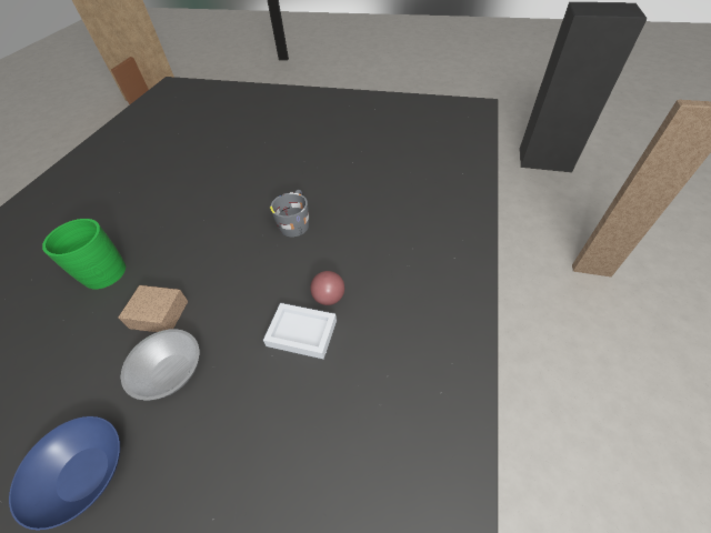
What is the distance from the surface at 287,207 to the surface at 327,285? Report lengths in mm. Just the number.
242

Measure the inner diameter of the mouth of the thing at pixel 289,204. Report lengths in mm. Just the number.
64

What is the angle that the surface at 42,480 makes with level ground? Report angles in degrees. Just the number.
41

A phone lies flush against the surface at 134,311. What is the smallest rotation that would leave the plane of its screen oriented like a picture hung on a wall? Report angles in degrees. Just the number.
90

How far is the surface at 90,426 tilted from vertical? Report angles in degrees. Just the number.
40

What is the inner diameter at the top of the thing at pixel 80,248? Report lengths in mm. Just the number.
79

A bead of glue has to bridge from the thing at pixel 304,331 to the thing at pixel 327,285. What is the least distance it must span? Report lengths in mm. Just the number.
13

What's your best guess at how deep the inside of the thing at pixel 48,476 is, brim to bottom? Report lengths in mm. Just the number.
32

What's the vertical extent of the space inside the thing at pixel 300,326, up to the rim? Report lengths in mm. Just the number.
11

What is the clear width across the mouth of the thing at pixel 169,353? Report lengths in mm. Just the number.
99

